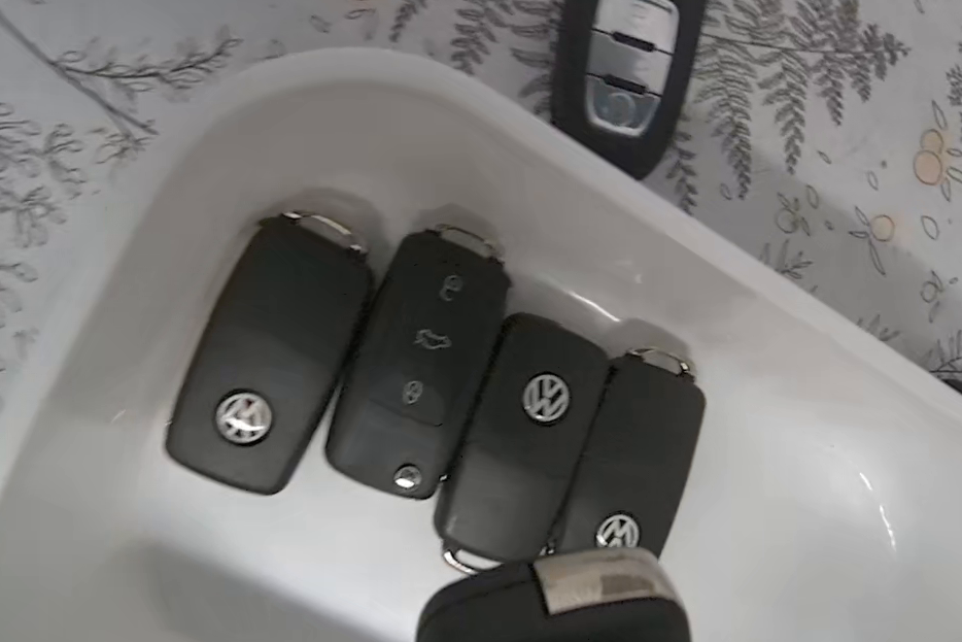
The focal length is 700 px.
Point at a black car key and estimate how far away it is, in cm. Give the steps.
Position in the image: (289, 308)
Opposite edges: (208, 322), (335, 375)
Span in pixels = √((335 − 208)² + (375 − 322)²) = 138 px
Actual span ≈ 3.2 cm
Distance from the camera = focal length × actual span / span in pixels = 700 × 3.2 / 138 = 16.2 cm
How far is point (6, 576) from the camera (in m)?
0.129
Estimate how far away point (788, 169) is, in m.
0.217
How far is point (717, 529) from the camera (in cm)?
21.9
